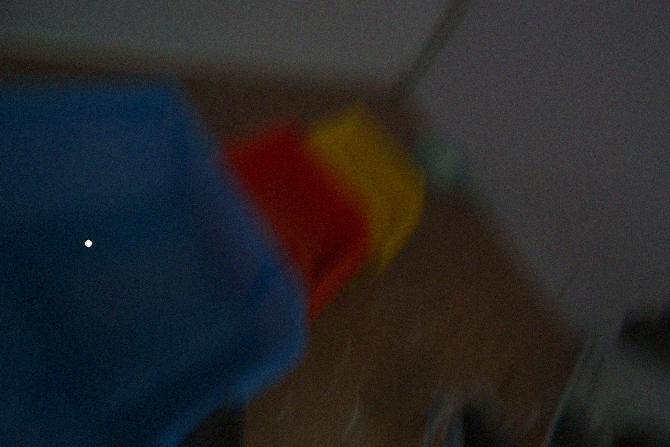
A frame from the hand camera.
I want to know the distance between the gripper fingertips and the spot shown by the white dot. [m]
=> 0.290
